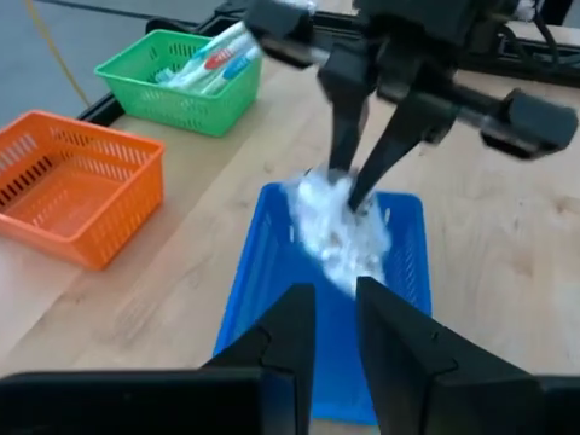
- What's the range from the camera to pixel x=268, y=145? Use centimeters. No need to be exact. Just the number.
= 40
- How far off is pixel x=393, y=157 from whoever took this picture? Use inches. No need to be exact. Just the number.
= 8
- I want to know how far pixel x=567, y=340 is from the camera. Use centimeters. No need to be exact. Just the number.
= 25
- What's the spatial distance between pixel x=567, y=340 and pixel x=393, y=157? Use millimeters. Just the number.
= 176
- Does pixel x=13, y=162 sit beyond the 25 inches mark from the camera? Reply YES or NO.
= NO
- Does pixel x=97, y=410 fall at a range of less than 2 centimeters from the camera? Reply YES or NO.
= NO
